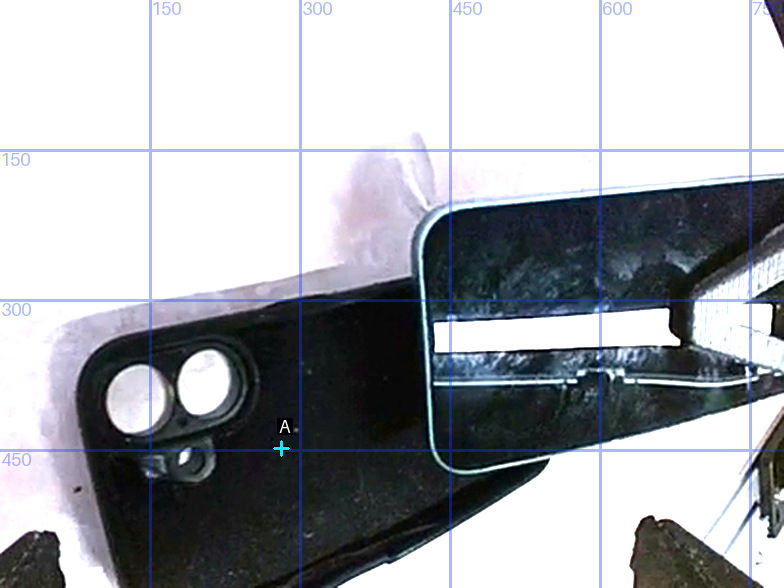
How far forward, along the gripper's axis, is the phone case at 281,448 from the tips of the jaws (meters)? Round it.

around 0.06 m

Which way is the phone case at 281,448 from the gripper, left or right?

left

